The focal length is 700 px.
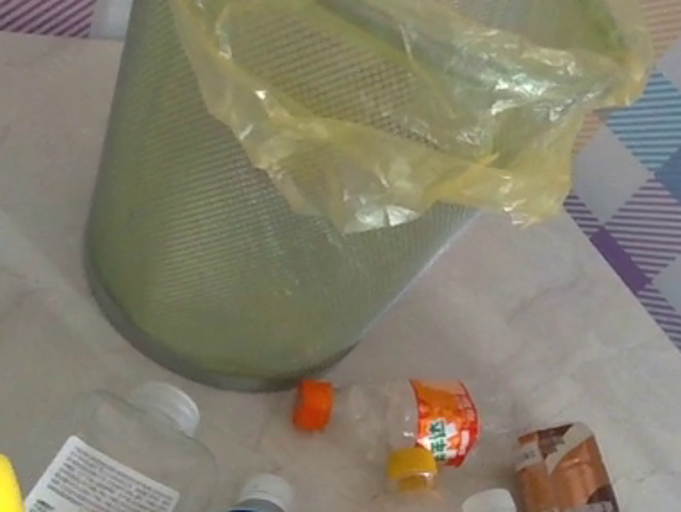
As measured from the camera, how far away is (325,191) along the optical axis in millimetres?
304

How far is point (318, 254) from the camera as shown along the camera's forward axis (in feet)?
1.156

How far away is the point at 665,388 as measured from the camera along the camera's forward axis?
0.663 metres

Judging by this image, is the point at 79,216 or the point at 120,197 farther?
the point at 79,216

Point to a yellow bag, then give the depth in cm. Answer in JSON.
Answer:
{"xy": [393, 177], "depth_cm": 29.1}

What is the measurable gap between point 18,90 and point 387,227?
362 mm

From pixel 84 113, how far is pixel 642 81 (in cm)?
42.1

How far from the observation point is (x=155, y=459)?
35.1 cm

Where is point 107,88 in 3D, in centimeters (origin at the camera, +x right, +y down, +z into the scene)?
(-19.7, -14.3, 59.4)

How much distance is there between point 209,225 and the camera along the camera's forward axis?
0.354 metres

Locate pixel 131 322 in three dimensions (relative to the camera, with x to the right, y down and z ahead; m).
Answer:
(-0.128, 0.040, 0.435)

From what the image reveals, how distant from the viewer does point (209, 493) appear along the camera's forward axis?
13.99 inches

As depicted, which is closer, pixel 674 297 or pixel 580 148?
pixel 674 297

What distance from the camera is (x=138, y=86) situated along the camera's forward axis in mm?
359

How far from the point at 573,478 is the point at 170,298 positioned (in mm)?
281

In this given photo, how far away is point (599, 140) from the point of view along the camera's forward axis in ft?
2.743

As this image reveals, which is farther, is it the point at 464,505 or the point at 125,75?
the point at 464,505

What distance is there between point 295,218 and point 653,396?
1.530 ft
